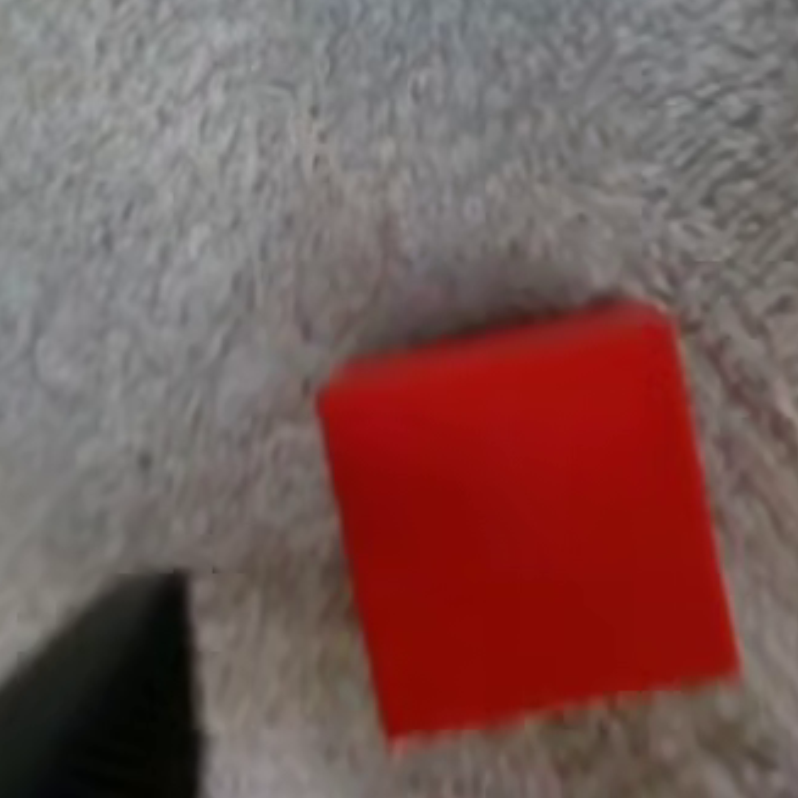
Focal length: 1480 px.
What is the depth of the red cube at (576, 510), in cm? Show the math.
Physical size ≈ 3.9 cm
Opposite edges: (348, 557), (704, 485)
Size in the image = √((704 − 348)² + (557 − 485)²) = 363 px
Depth = focal length × physical size ÷ size in the image = 1480 × 3.9 ÷ 363 = 15.9 cm
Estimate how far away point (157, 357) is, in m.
0.20
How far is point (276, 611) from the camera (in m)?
0.20
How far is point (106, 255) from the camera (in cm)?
19.8
